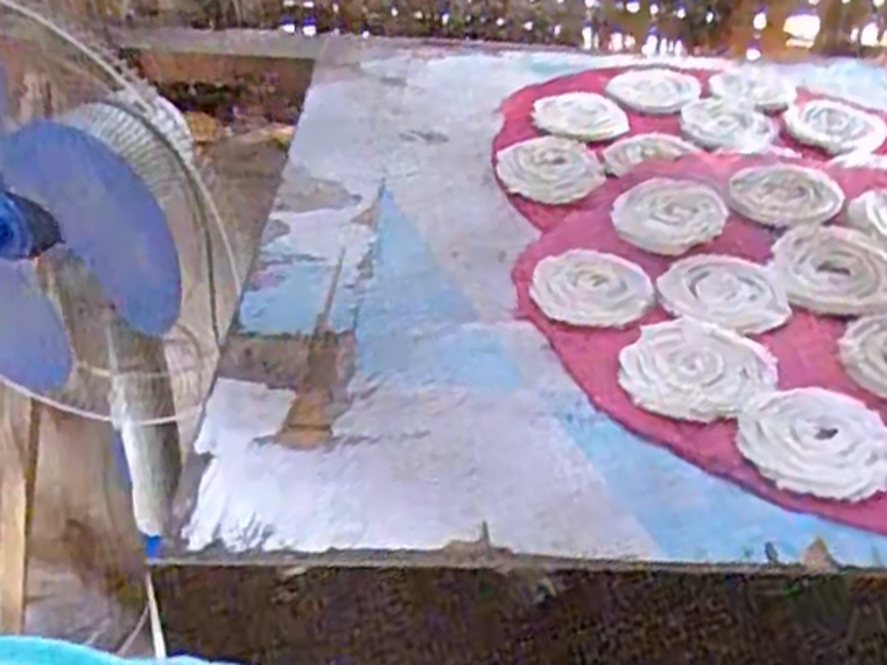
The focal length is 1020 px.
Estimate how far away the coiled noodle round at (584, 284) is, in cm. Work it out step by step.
Endpoints: (529, 288), (653, 288)
Physical size ≈ 7.6 cm
Size in pixels = 653 − 529 = 124 px
Distance from the camera = focal length × physical size ÷ size in pixels = 1020 × 7.6 ÷ 124 = 62.5 cm
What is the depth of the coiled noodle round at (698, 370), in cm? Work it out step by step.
Endpoints: (621, 350), (773, 390)
Physical size ≈ 8.6 cm
Size in pixels = √((773 − 621)² + (390 − 350)²) = 157 px
Distance from the camera = focal length × physical size ÷ size in pixels = 1020 × 8.6 ÷ 157 = 55.9 cm
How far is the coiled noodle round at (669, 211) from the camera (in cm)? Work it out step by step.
Endpoints: (611, 208), (727, 222)
Physical size ≈ 7.8 cm
Size in pixels = √((727 − 611)² + (222 − 208)²) = 117 px
Distance from the camera = focal length × physical size ÷ size in pixels = 1020 × 7.8 ÷ 117 = 68.0 cm
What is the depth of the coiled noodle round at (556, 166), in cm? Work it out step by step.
Endpoints: (495, 171), (603, 171)
Physical size ≈ 8.0 cm
Size in pixels = 603 − 495 = 108 px
Distance from the camera = focal length × physical size ÷ size in pixels = 1020 × 8.0 ÷ 108 = 75.6 cm
